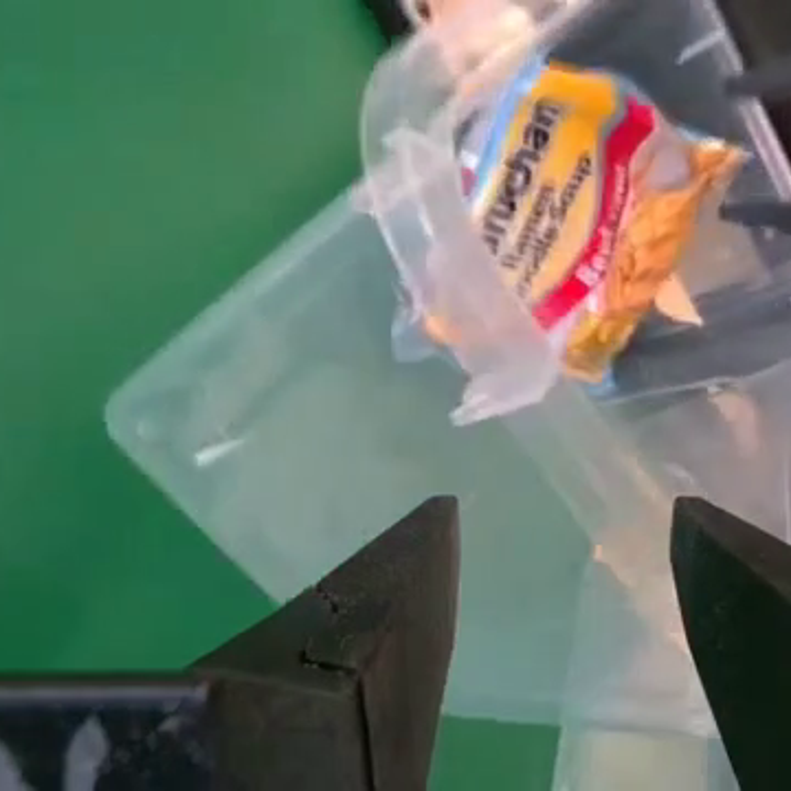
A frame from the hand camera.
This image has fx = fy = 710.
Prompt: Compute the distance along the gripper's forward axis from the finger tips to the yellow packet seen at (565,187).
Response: 7.8 inches

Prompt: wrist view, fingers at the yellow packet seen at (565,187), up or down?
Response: up

